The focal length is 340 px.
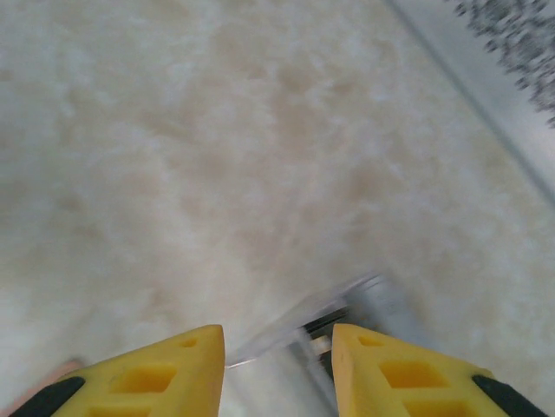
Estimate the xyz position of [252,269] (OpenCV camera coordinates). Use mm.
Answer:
(-20, 47, 280)

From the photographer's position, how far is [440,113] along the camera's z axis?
409mm

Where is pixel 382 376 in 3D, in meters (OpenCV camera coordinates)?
(0.020, 0.031, 0.064)

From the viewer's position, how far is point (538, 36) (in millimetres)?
377

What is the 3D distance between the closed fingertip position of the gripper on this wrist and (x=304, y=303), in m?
0.195

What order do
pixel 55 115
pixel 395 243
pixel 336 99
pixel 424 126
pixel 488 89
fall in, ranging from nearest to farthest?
pixel 55 115, pixel 395 243, pixel 336 99, pixel 424 126, pixel 488 89

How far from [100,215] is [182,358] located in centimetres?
22.1

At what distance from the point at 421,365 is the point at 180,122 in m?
0.283

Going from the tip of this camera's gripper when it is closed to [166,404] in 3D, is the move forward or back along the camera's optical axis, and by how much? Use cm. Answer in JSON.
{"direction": "back", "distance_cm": 3.7}

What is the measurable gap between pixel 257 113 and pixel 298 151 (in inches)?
2.13

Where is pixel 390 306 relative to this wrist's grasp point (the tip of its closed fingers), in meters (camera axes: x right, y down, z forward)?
(0.076, 0.029, 0.138)

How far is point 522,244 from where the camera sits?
38.0cm

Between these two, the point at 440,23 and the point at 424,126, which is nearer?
the point at 424,126

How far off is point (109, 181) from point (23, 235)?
0.226ft

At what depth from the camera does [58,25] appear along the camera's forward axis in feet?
0.976

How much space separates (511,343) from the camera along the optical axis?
332 mm

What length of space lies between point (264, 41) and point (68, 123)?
0.689 ft

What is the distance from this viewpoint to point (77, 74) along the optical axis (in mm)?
289

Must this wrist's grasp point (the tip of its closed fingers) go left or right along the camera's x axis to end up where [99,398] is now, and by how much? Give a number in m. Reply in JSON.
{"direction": "left", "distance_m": 0.031}

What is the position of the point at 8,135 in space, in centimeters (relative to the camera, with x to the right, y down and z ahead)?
(-20.4, -5.8, 25.6)

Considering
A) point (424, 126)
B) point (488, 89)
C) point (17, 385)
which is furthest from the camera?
point (488, 89)

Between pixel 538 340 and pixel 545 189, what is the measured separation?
0.623 ft

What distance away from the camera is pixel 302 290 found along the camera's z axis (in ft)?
0.939

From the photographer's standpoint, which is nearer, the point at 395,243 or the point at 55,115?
the point at 55,115

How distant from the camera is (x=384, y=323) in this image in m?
0.234

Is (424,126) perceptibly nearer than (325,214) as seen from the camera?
No

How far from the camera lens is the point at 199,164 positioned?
0.968ft
